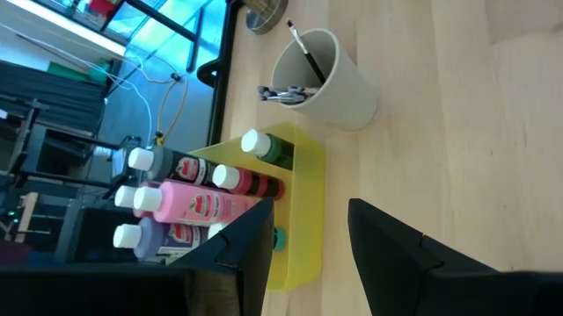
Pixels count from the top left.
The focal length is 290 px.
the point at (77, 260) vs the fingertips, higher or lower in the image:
Lower
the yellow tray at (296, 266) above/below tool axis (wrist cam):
Down 5.6 inches
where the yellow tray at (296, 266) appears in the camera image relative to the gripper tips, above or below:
Below
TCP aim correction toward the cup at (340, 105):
Right 1.8 inches / up 0.4 inches
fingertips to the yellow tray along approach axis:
5.4 inches
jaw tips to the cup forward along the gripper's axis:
7.5 inches
